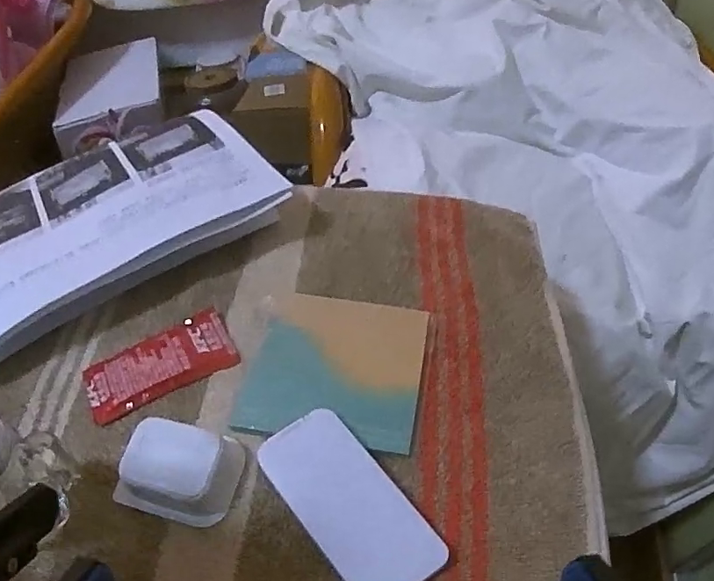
- the spot at 490,60 depth estimate: 57 centimetres
- distant one of the white crumpled sheet at pixel 571,146, the wooden chair at pixel 42,64: the wooden chair
- nearest to cam (the white case at pixel 351,511|the spot at 253,282): the white case at pixel 351,511
